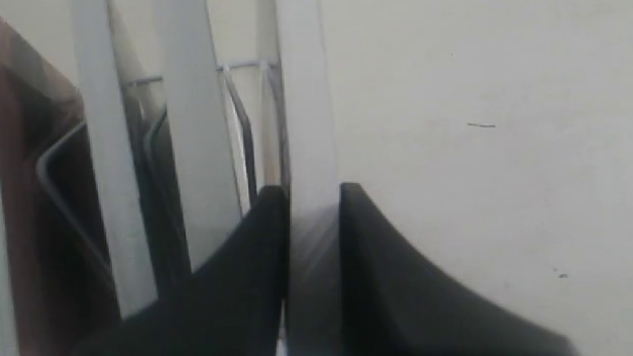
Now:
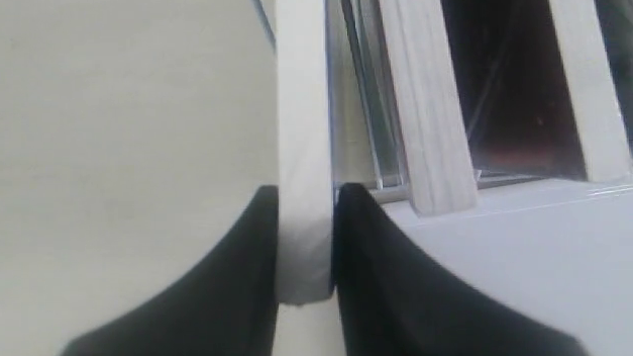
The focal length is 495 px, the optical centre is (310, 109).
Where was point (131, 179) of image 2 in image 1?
out of view
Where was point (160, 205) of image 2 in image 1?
out of view
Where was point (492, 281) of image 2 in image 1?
out of view
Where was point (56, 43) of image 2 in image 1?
out of view
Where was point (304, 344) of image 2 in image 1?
out of view
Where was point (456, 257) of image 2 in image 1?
out of view
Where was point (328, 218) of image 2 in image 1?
moved
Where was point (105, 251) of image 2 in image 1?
out of view
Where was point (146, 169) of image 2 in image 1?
out of view
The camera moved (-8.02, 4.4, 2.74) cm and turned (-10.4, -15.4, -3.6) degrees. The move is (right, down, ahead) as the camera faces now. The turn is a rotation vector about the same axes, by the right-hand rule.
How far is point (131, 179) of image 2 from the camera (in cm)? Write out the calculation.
In image 1: out of view, so can't triangulate
Estimated depth: about 36.8 cm
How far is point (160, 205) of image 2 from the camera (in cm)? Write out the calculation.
In image 1: out of view, so can't triangulate
Estimated depth: about 36.3 cm
